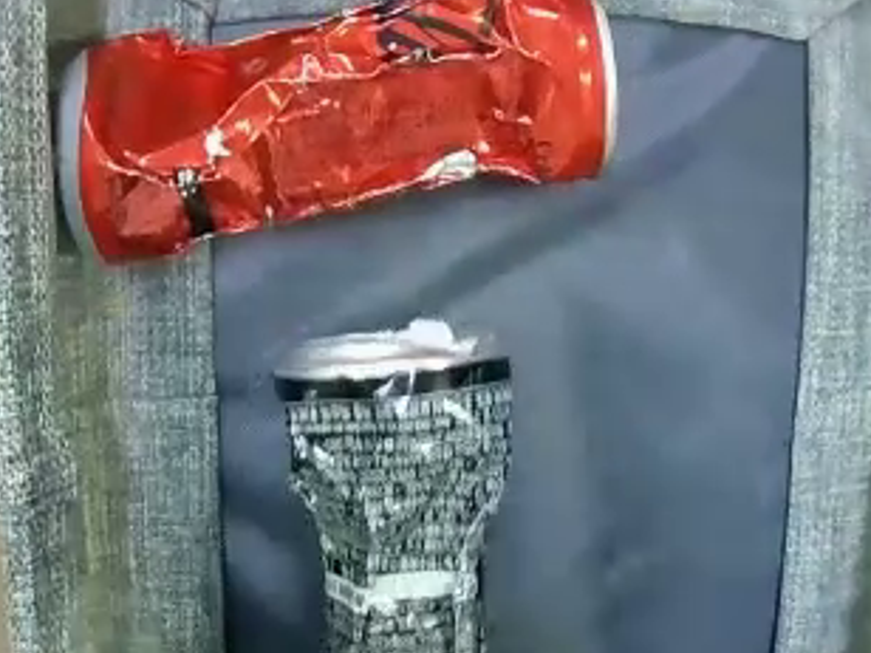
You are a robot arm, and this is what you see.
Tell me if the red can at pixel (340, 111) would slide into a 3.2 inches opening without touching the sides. yes
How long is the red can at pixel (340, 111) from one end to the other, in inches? 4.6 inches
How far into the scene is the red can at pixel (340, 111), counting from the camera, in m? 0.215 metres
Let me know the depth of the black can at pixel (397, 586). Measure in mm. 230 millimetres
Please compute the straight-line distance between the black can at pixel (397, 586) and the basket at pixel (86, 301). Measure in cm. 10.3 centimetres
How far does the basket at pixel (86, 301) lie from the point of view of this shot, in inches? 9.7 inches
